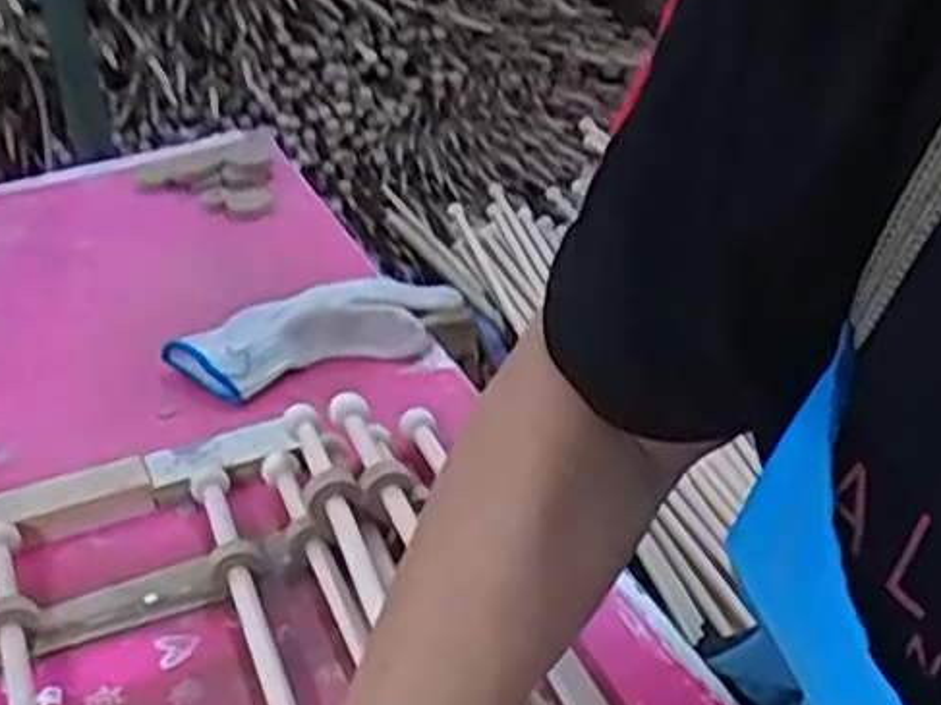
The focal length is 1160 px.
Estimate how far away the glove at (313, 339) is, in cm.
70.5
